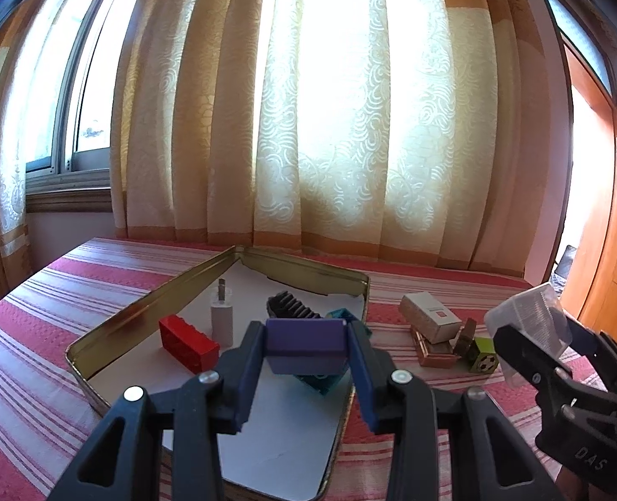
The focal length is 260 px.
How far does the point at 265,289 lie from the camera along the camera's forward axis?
1.111 ft

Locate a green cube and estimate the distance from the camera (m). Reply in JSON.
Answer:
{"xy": [485, 356], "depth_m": 0.218}

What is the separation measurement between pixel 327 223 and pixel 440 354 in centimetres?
33.1

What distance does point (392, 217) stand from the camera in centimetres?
50.8

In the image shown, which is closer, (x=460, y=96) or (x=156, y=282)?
(x=156, y=282)

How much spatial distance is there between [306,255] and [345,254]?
0.261 feet

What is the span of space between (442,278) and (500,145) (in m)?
0.345

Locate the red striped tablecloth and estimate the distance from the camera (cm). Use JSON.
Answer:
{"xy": [377, 465], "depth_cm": 13.0}

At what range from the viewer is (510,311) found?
10.5 cm

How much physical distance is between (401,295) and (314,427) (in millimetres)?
291

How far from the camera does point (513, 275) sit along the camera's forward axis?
58.1 cm

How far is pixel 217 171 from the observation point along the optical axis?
16.79 inches

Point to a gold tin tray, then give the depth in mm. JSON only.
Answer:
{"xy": [144, 308], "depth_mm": 202}

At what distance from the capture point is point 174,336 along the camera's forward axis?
18.6cm

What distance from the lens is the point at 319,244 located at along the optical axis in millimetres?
522

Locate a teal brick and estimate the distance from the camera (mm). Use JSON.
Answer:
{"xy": [325, 382], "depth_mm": 164}

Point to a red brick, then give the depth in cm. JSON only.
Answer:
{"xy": [188, 348], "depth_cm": 17.8}

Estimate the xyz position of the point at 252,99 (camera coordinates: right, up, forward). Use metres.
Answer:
(-0.095, 0.263, 0.384)

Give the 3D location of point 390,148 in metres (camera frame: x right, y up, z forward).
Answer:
(0.160, 0.200, 0.459)

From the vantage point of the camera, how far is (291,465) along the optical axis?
12.3 cm

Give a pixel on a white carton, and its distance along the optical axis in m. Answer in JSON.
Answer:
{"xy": [428, 321], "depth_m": 0.259}

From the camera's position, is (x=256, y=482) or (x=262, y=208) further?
(x=262, y=208)
